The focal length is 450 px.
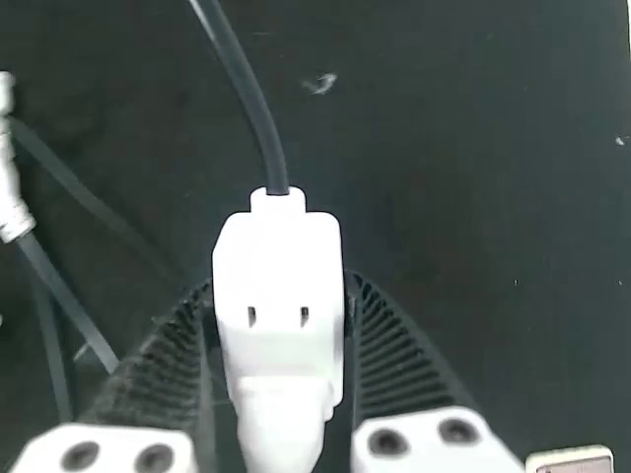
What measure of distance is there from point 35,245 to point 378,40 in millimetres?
239

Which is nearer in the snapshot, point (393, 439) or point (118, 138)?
point (393, 439)

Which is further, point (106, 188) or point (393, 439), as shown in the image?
point (106, 188)

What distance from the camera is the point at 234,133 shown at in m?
0.261

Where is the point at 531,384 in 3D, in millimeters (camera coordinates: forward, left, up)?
(299, -147, -102)

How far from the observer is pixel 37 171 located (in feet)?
0.735

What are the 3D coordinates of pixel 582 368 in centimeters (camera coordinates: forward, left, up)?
(31.4, -19.0, -9.6)

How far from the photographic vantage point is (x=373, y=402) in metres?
0.086

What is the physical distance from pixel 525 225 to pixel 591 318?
0.276 ft

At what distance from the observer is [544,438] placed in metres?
0.295

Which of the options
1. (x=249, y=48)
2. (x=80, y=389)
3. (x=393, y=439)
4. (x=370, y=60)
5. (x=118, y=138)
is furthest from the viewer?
(x=370, y=60)

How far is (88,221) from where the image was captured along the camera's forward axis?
0.748ft

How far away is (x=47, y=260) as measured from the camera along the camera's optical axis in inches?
8.60

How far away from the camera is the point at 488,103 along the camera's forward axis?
0.325 m

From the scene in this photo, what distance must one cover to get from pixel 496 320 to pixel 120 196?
244 mm

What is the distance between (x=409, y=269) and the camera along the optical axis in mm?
283

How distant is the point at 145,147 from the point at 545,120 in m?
0.286

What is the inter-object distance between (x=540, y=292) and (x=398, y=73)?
0.180 metres

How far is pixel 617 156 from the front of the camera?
355mm

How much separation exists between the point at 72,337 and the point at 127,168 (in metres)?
0.089

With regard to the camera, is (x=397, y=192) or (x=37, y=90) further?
(x=397, y=192)

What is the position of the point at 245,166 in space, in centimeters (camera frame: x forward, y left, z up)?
(26.0, 3.8, 3.8)

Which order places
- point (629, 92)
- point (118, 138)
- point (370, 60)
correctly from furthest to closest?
point (629, 92)
point (370, 60)
point (118, 138)
